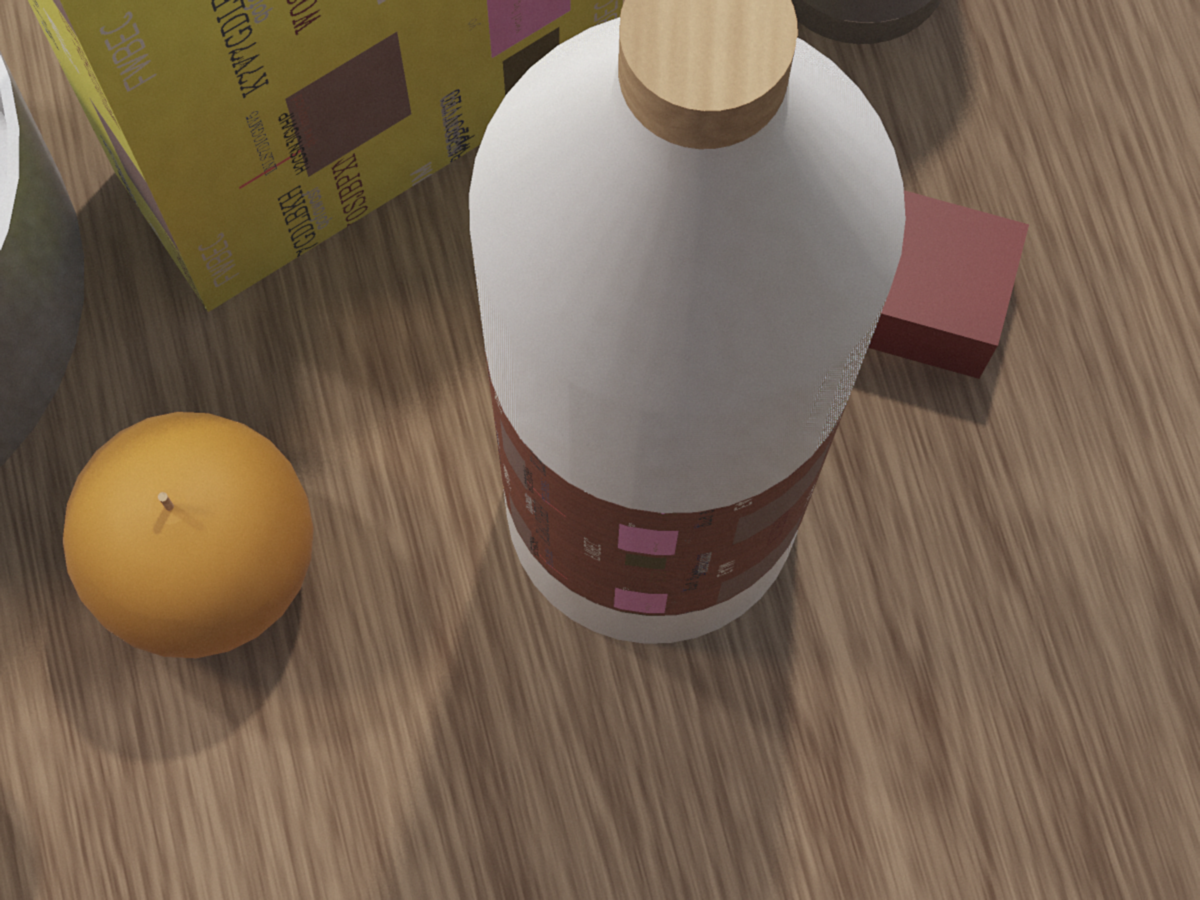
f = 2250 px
**From this vantage point, how far off is pixel (311, 349)?
A. 1161 mm
B. 690 mm**
B

**From this vantage point, how far off is the bottle seen at (676, 304)?
A. 646 mm
B. 991 mm
C. 1519 mm
D. 421 mm**
D

**From this vantage point, how far off is pixel (58, 540)?
A. 673 mm
B. 360 mm
C. 193 mm**
A

**From this vantage point, how far off is pixel (463, 24)?
A. 353 mm
B. 627 mm**
B

